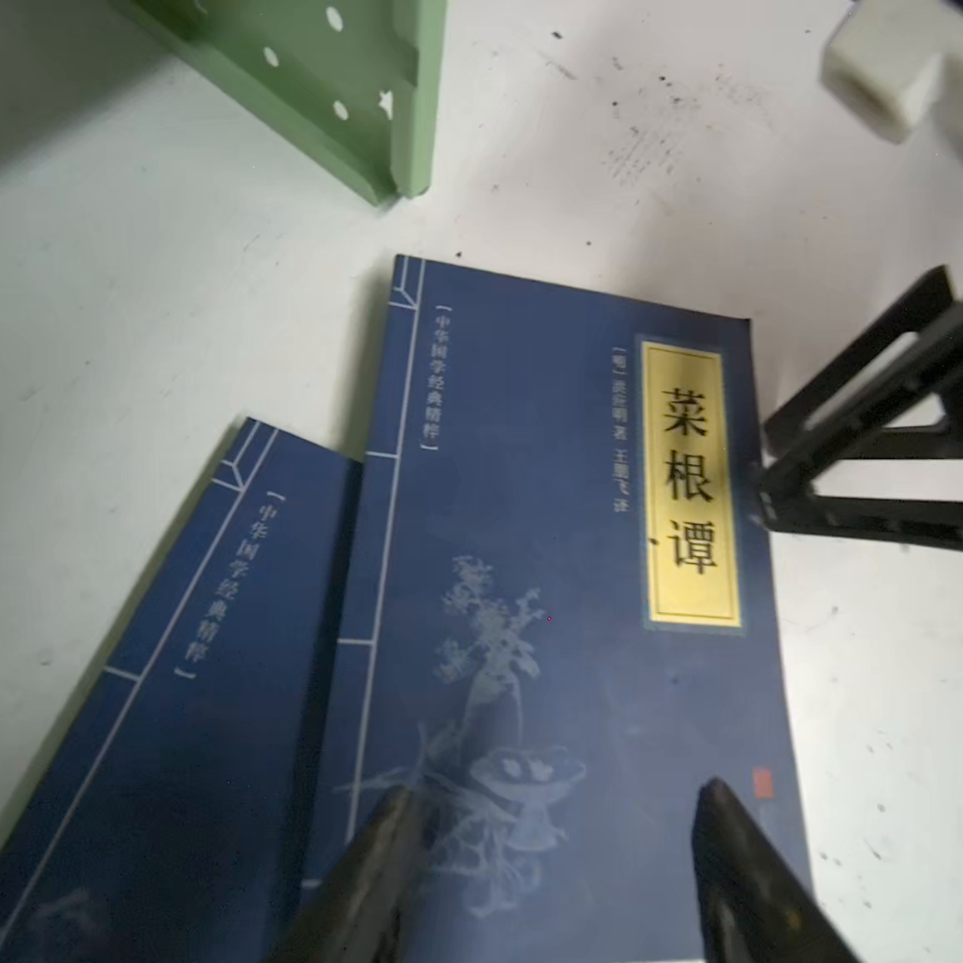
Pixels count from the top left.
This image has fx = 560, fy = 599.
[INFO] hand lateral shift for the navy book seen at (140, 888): Left 91 mm
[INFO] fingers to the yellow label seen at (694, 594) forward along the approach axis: 80 mm
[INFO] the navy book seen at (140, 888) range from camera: 122 mm
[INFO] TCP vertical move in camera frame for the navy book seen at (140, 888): Down
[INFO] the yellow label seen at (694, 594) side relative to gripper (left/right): Right
